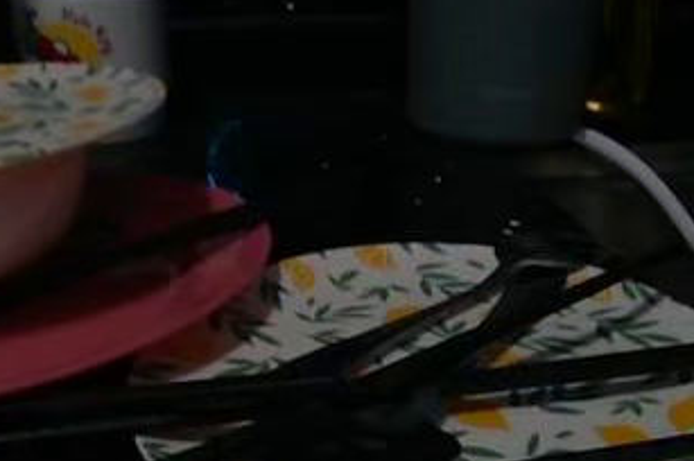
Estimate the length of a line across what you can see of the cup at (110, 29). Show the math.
Actual size ≈ 7.7 cm
Edges: (16, 29), (163, 29)
Apparent size = 163 - 16 = 147 px
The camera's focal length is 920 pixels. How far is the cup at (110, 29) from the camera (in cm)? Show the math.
Distance from the camera = focal length · actual size / apparent size = 920 · 7.7 / 147 = 48.2 cm
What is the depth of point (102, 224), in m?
0.375
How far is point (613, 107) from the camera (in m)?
0.613
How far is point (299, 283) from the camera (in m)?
0.349
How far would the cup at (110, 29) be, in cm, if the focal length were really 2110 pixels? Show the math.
Distance from the camera = focal length · actual size / apparent size = 2110 · 7.7 / 147 = 110.5 cm
